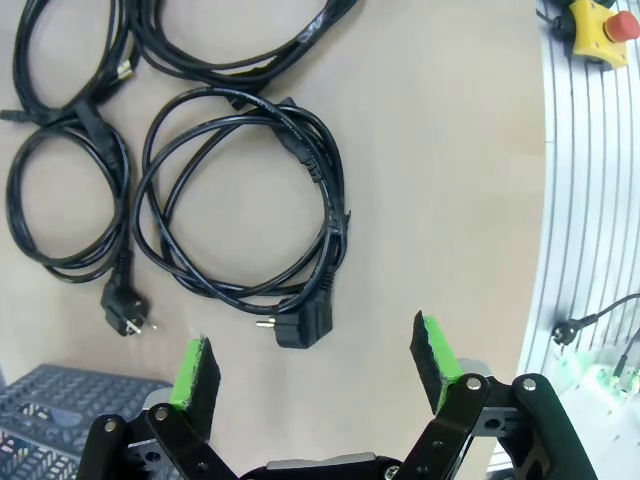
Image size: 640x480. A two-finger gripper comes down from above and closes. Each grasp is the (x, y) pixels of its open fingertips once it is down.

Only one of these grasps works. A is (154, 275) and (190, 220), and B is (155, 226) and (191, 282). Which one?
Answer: A

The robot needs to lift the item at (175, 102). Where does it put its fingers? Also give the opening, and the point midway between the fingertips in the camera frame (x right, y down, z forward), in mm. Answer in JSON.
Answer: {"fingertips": [[192, 121], [216, 169]], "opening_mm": 40, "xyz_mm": [-84, -72, 245]}

